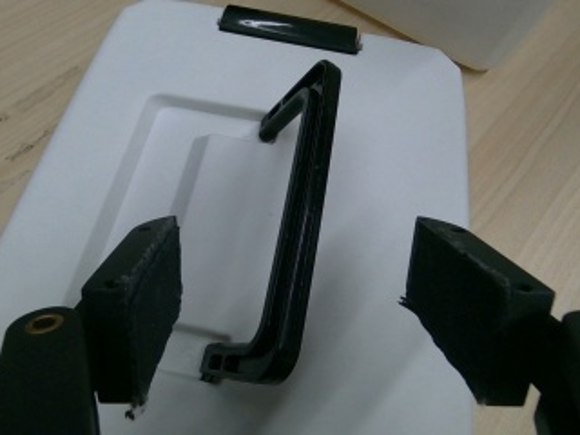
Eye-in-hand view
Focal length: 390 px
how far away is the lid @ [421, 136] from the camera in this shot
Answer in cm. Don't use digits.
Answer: Eighteen centimetres.
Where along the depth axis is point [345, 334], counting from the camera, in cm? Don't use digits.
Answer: Fourteen centimetres.
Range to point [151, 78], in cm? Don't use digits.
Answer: Eighteen centimetres.
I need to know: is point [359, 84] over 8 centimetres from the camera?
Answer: Yep.
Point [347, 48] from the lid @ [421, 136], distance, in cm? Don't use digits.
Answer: Six centimetres.
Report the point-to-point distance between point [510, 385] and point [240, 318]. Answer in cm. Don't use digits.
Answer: Eight centimetres.
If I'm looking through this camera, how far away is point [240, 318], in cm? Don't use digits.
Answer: Fourteen centimetres.
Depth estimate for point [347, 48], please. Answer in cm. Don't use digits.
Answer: Nineteen centimetres.
